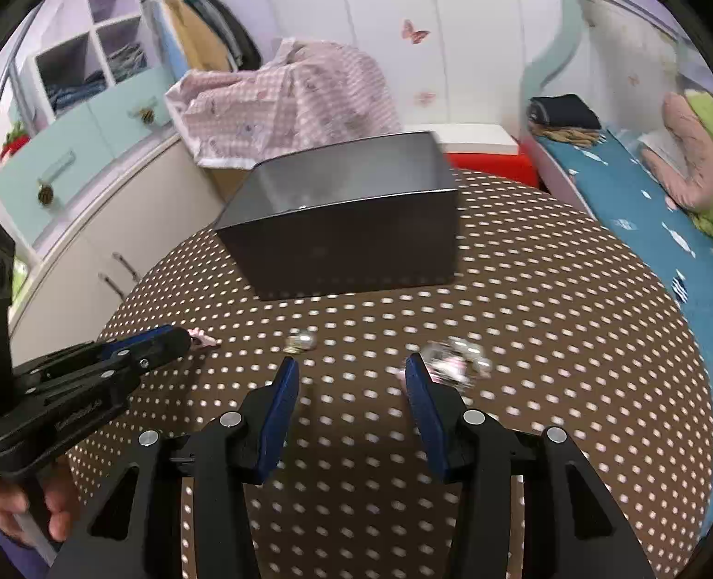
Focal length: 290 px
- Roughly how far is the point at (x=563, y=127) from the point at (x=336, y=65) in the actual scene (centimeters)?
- 95.6 centimetres
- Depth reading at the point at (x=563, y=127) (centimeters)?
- 83.9 centimetres
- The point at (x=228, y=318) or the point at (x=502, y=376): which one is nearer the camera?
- the point at (x=502, y=376)
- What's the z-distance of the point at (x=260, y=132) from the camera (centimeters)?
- 67.2 centimetres
